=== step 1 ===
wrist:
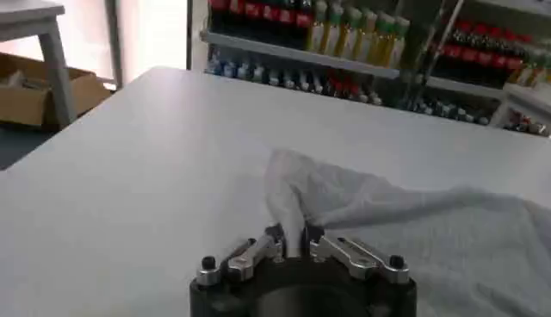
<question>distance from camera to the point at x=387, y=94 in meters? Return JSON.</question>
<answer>{"value_m": 1.39}</answer>
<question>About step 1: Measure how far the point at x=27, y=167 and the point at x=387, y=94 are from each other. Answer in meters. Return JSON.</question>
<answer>{"value_m": 1.41}</answer>
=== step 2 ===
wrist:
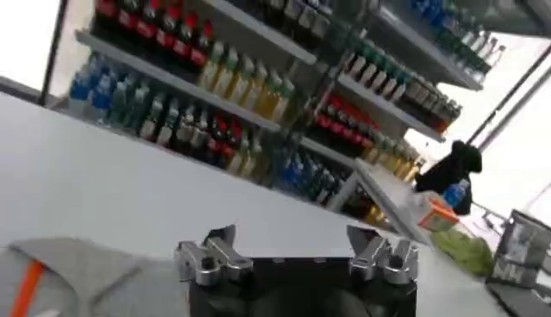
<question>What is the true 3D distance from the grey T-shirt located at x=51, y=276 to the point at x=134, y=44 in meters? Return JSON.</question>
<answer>{"value_m": 1.12}</answer>
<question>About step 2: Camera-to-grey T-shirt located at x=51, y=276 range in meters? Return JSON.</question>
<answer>{"value_m": 0.27}</answer>
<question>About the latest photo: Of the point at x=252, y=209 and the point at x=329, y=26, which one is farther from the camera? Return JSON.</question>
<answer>{"value": "point at x=329, y=26"}</answer>
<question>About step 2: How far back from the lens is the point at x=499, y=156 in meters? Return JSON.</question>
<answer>{"value_m": 2.61}</answer>
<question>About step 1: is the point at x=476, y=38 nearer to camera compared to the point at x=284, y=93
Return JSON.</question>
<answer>{"value": false}</answer>
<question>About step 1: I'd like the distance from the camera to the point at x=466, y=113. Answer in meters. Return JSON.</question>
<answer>{"value_m": 1.39}</answer>
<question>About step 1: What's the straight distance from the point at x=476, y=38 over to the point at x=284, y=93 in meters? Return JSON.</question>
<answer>{"value_m": 1.17}</answer>
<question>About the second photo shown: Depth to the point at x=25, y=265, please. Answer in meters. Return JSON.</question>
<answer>{"value_m": 0.27}</answer>
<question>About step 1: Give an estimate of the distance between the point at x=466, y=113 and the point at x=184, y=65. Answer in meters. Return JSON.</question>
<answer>{"value_m": 1.67}</answer>
